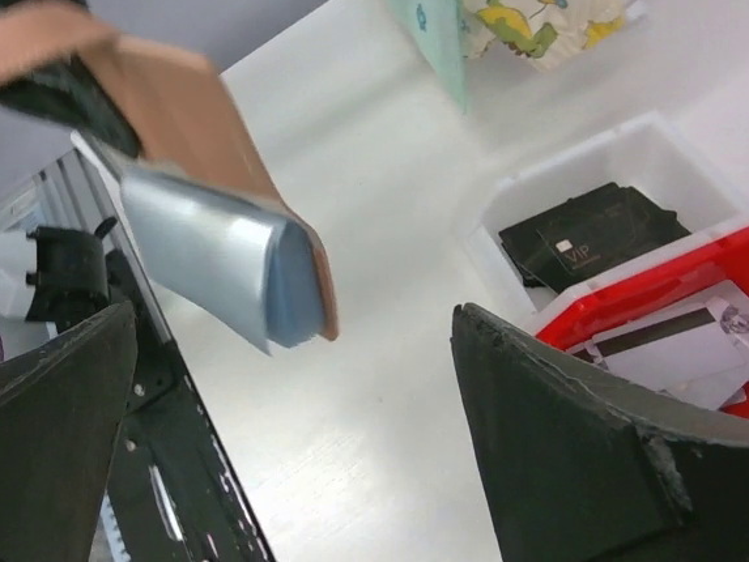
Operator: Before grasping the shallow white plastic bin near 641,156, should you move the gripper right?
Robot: Yes
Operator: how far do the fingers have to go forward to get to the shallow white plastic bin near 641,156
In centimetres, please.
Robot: 27.7 cm
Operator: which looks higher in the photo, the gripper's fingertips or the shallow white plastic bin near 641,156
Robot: The shallow white plastic bin near 641,156
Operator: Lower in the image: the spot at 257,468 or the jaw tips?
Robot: The spot at 257,468
